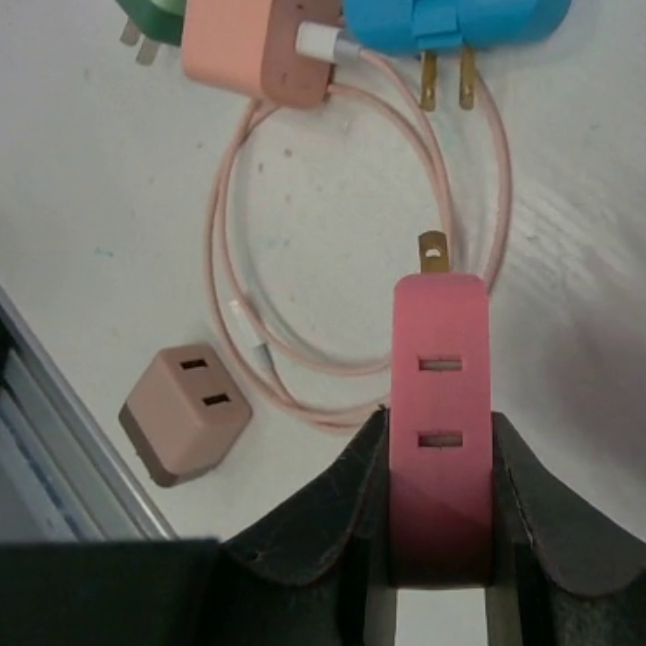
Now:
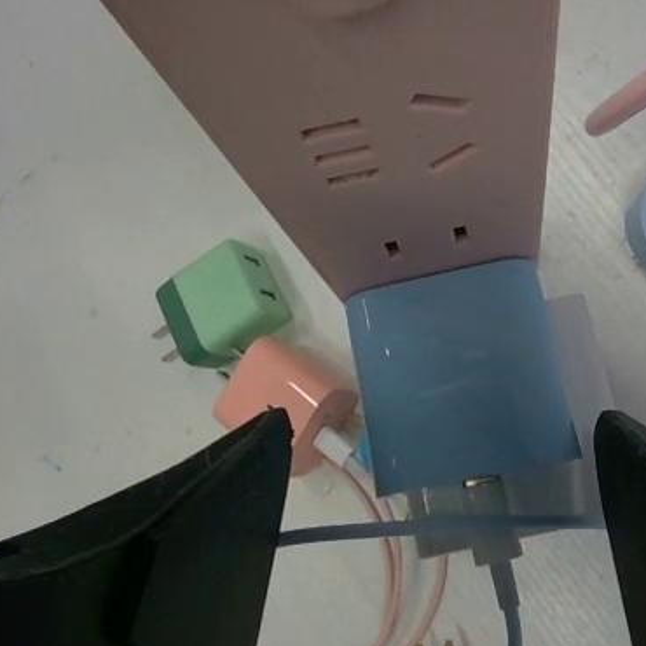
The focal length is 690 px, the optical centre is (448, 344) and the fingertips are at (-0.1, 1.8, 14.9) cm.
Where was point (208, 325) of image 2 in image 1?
out of view
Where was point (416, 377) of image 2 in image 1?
out of view
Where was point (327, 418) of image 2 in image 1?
[302, 9]
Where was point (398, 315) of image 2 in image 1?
out of view
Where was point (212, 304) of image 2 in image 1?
out of view
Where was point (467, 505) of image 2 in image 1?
out of view
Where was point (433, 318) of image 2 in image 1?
out of view
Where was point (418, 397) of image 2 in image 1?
out of view
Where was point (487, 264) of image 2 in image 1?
out of view
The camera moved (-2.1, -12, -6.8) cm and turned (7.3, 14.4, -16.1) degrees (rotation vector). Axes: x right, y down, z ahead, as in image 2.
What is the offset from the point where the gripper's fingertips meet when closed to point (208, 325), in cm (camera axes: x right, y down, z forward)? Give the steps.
Same point in image 1: out of view, so can't triangulate
Depth ≈ 28.8 cm
Right of the camera = (x − centre x) × depth / focal length = (208 − 448) × 28.8 / 690 = -10.0 cm
Down from the camera = (y − centre y) × depth / focal length = (325 − 344) × 28.8 / 690 = -0.8 cm
From the fingertips = (right, down, depth) − fingertips = (-10.0, -0.8, 28.8) − (-0.1, 1.8, 14.9) = (-9.9, -2.6, 13.9) cm
Between the fingers? no
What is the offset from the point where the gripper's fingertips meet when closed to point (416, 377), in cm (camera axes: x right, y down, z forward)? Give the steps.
Same point in image 1: out of view, so can't triangulate
Depth ≈ 13.6 cm
Right of the camera = (x − centre x) × depth / focal length = (416 − 448) × 13.6 / 690 = -0.6 cm
Down from the camera = (y − centre y) × depth / focal length = (377 − 344) × 13.6 / 690 = 0.7 cm
From the fingertips = (right, down, depth) − fingertips = (-0.6, 0.7, 13.6) − (-0.1, 1.8, 14.9) = (-0.5, -1.1, -1.3) cm
Between the fingers? maybe
